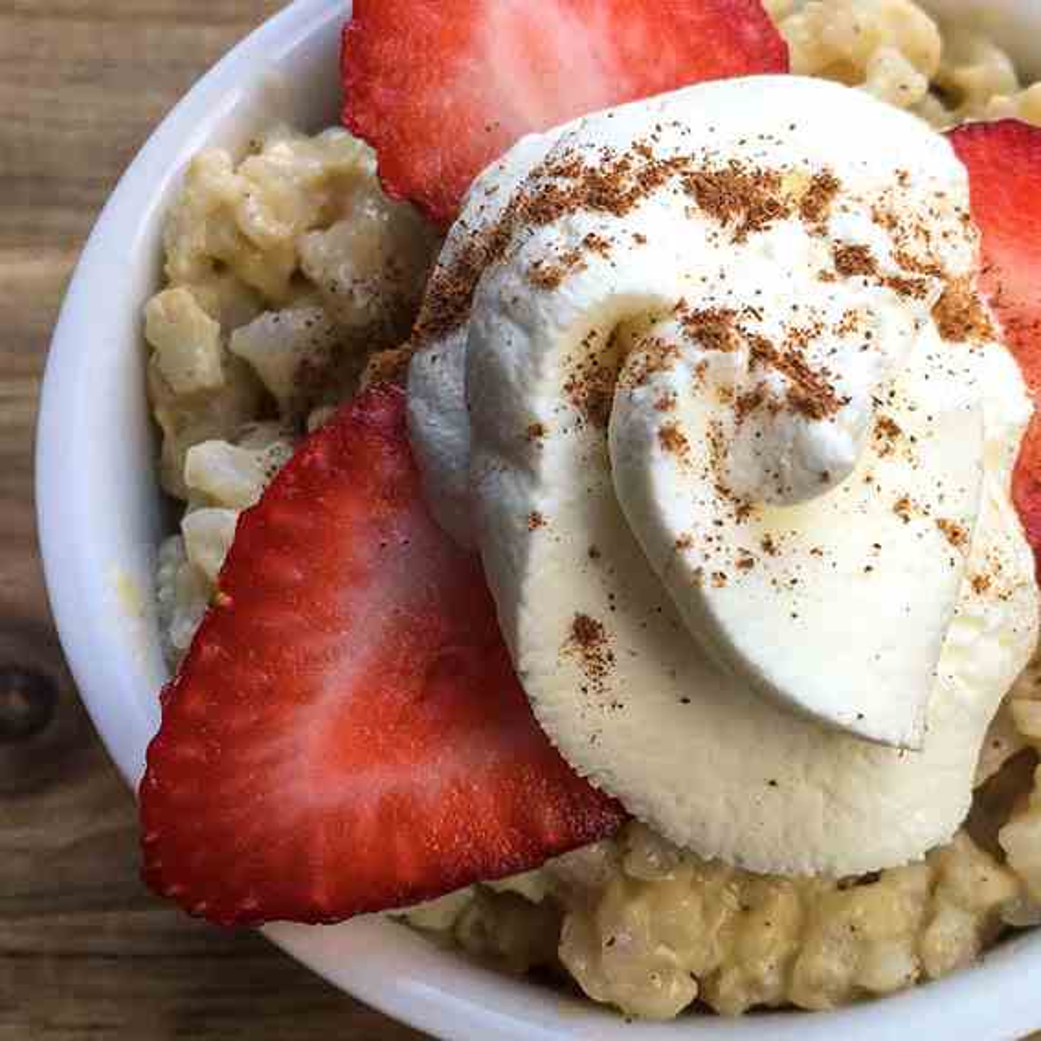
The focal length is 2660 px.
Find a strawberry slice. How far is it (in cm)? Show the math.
Pixel: (351, 707)
Edge pixels: (336, 920), (373, 388)
Apparent size = √((373 - 336)² + (920 - 388)²) = 533 px
Actual size ≈ 4.1 cm
Depth = focal length · actual size / apparent size = 2660 · 4.1 / 533 = 20.5 cm
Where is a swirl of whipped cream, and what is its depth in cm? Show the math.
Pixel: (740, 463)
Edge pixels: (652, 100), (834, 871)
Apparent size = √((834 - 652)² + (871 - 100)²) = 792 px
Actual size ≈ 5.8 cm
Depth = focal length · actual size / apparent size = 2660 · 5.8 / 792 = 19.5 cm
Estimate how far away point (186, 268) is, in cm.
22.6
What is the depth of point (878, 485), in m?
0.194
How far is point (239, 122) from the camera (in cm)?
23.2
